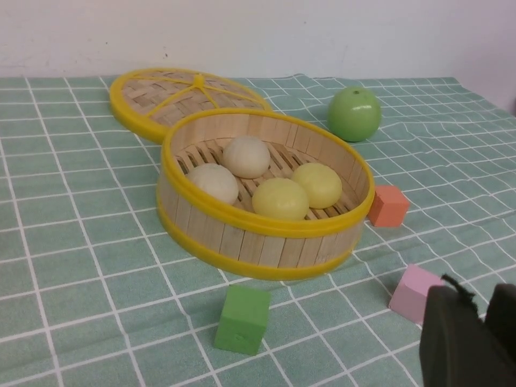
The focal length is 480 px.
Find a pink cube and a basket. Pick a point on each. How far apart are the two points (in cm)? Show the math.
Pink cube: at (409, 293), depth ≈ 42.7 cm
Basket: at (262, 246), depth ≈ 42.6 cm
Gap across the image ≈ 13.6 cm
Depth gap = 42.7 - 42.6 = 0.1 cm
Straight-line distance = √(gap across the image² + depth gap²) = √(13.6² + 0.1²) = 13.6 cm
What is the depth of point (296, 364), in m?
0.378
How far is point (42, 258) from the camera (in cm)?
40.2
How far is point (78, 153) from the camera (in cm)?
53.9
